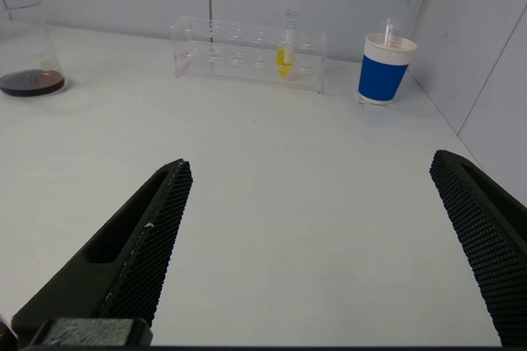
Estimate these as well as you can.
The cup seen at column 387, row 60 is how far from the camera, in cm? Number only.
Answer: 45.6
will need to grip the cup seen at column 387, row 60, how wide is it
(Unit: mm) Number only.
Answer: 64
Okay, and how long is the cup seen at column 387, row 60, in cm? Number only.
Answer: 9.0
